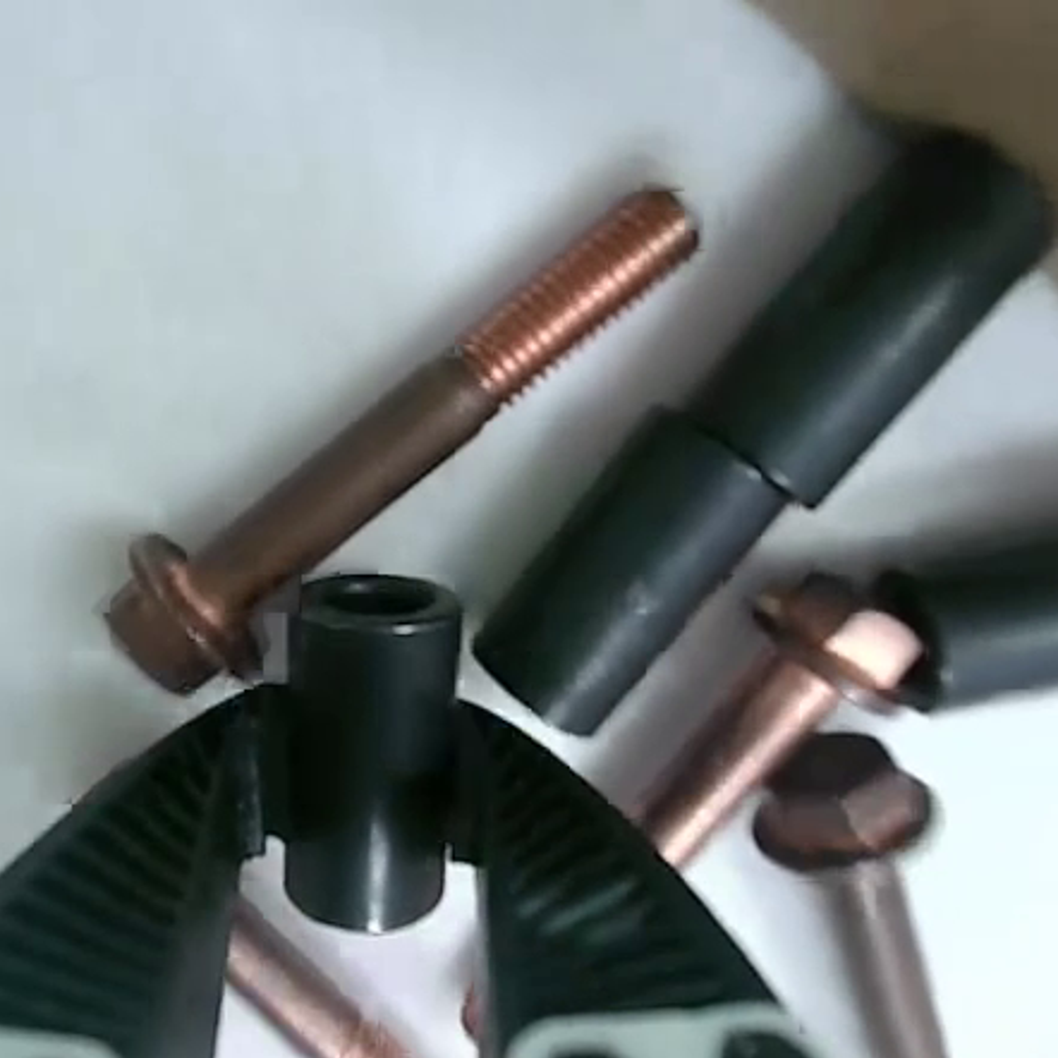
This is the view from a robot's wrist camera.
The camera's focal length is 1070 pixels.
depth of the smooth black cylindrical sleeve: 10.9 centimetres
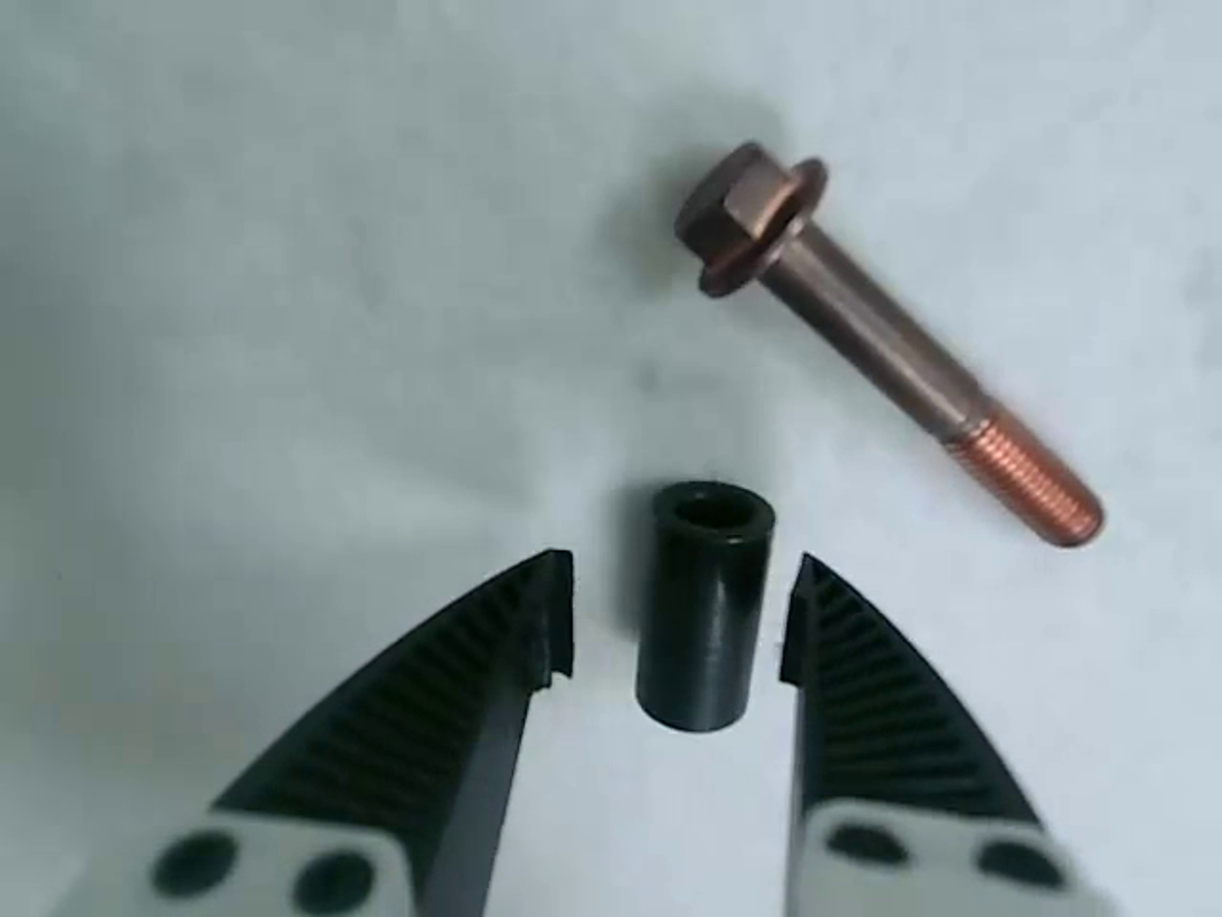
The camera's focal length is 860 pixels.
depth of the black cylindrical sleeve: 12.1 centimetres
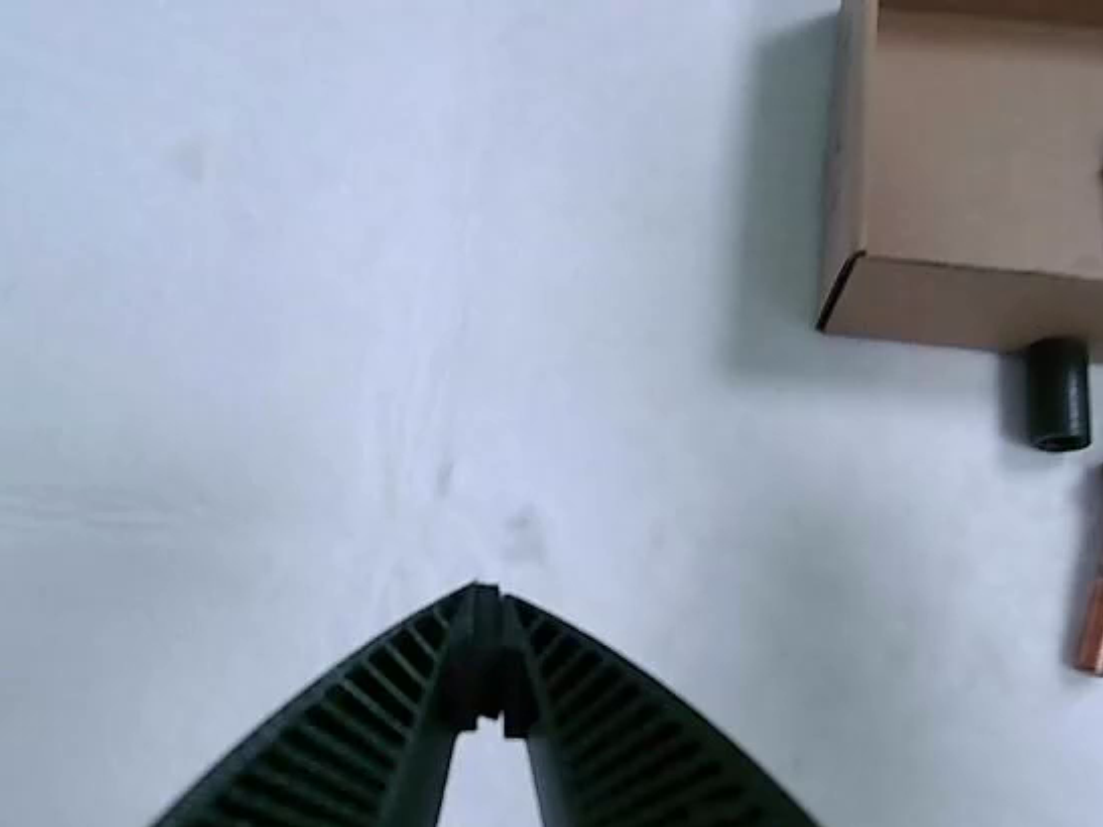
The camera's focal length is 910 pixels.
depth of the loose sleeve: 28.8 centimetres
